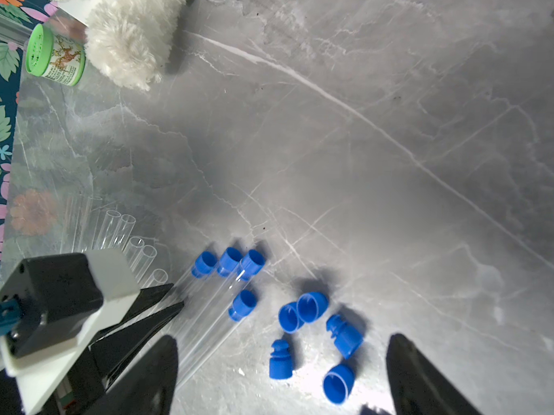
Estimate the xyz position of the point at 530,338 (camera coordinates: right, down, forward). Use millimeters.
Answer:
(116, 56, 128)

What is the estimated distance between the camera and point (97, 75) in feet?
1.27

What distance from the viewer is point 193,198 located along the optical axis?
0.26 meters

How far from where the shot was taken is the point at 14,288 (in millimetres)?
141

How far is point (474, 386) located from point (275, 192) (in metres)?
0.15

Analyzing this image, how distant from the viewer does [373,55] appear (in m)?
0.17

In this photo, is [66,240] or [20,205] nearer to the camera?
[66,240]

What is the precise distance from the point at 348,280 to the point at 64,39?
1.646 feet

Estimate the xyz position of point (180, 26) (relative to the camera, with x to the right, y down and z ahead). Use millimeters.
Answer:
(-104, -184, 286)

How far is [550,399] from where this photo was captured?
0.12 meters

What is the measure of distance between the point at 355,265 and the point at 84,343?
0.16 m

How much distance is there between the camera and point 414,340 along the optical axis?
0.15m

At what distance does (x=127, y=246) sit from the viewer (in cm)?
30.9

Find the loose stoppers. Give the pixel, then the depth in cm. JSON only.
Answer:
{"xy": [338, 383], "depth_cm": 16.2}

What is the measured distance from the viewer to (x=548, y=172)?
0.415 feet

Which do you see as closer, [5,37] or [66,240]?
[66,240]

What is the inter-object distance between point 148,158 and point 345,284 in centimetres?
24.5

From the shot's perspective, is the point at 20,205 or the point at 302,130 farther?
the point at 20,205
